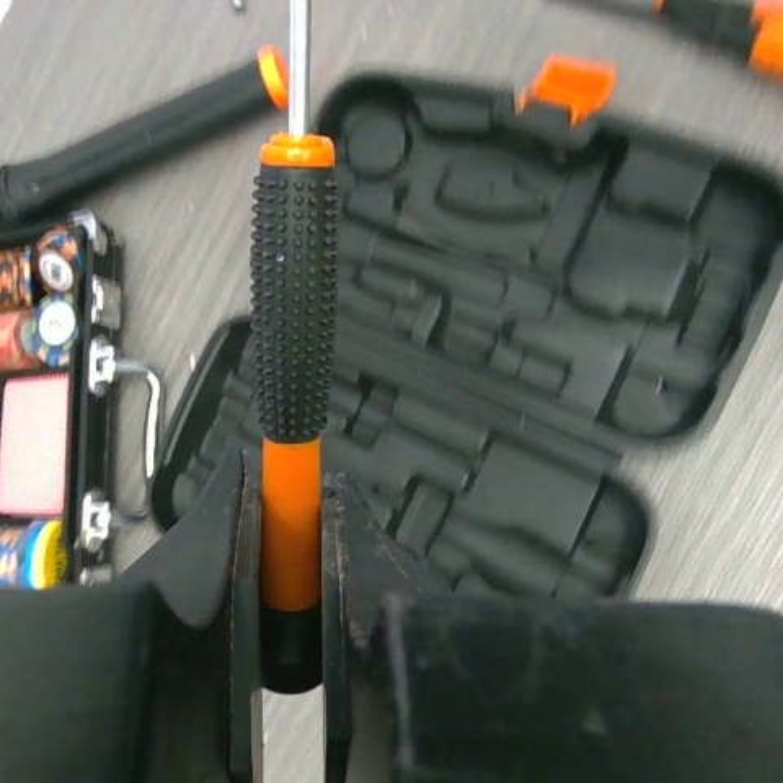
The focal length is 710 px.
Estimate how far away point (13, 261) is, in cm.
47.3
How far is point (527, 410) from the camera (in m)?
0.338
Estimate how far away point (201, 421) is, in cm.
42.3
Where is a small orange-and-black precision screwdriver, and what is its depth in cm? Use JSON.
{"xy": [296, 183], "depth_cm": 9.9}
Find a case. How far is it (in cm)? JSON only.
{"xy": [565, 243], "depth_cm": 36.2}
